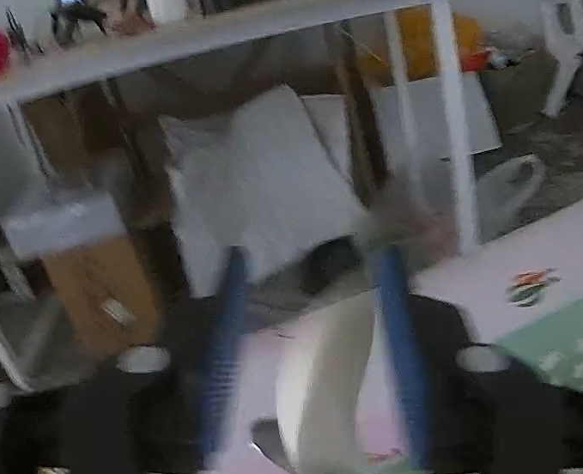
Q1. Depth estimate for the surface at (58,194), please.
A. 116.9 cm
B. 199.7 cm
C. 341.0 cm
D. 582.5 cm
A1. A

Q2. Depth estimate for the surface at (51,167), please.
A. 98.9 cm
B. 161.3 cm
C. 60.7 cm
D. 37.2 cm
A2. B

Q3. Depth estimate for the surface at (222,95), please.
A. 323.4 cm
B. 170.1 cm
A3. B

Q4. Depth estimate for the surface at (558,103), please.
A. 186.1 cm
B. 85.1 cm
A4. A

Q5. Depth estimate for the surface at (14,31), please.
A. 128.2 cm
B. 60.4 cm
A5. A

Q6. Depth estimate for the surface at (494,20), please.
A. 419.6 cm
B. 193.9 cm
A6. B

